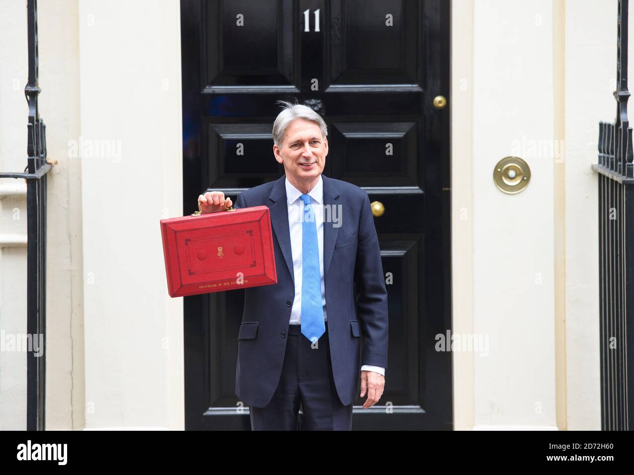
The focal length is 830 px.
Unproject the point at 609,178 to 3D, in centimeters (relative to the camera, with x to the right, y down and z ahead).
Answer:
(145, -29, 411)

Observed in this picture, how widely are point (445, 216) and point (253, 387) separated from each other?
5.73 feet

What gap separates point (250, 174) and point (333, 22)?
96 cm

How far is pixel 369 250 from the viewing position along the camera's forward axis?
3.48 meters

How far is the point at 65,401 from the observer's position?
177 inches

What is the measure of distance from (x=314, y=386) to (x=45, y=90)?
228 centimetres

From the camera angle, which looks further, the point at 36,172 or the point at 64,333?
the point at 64,333

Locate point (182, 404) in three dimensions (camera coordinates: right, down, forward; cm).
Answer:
(-75, 92, 460)

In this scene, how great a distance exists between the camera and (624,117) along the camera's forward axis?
3.79 m

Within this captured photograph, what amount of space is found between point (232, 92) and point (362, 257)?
1.56 m

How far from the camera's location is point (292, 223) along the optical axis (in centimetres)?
344

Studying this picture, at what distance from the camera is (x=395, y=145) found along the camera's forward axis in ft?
15.1

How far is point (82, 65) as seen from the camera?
440 cm

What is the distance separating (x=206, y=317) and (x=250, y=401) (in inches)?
51.3

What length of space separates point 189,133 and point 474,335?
75.2 inches

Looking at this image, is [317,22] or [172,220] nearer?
[172,220]

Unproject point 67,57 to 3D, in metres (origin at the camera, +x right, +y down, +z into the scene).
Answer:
(-1.34, -0.97, 4.45)

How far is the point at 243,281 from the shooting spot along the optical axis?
330 centimetres

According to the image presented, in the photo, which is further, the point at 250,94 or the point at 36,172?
the point at 250,94

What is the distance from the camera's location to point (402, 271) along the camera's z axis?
463cm

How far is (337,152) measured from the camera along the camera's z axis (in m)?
4.61
